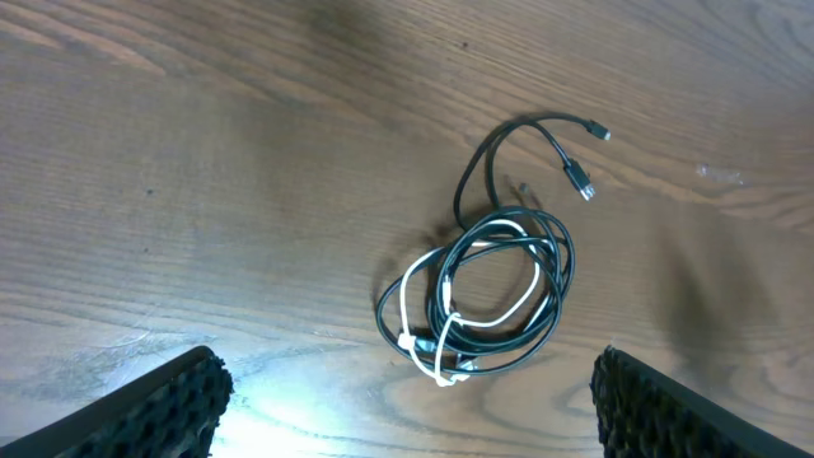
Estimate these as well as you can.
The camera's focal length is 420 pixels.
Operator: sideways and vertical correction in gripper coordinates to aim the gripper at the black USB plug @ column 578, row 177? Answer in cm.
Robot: Right: 16.7 centimeters, down: 6.2 centimeters
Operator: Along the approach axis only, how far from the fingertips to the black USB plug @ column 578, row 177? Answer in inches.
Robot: 12.7 inches
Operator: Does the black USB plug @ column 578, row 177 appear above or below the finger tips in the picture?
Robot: Above
